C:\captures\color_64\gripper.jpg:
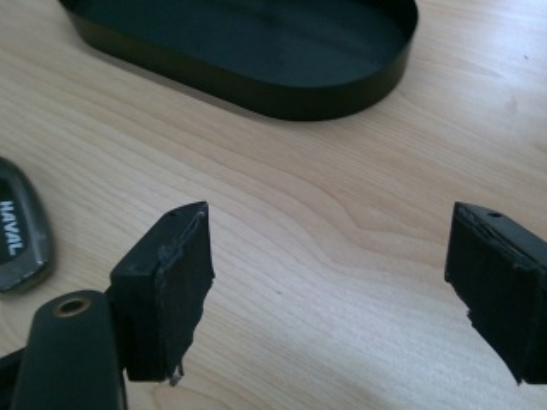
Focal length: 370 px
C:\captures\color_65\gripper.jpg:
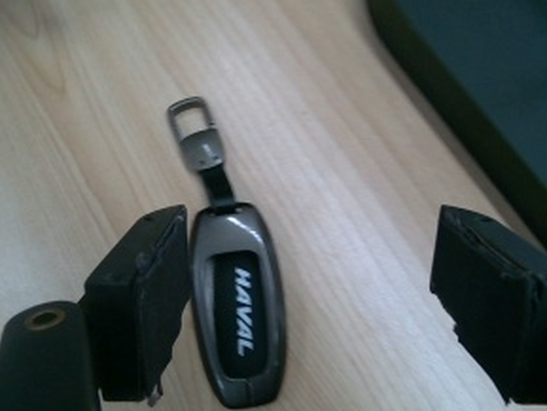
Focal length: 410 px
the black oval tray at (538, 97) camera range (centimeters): 22.3
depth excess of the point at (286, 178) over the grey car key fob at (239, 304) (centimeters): 3.1
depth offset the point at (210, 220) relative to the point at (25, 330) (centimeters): 12.4
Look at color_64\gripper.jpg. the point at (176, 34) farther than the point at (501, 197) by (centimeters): 9.9
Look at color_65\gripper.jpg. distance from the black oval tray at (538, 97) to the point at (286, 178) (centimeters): 14.5
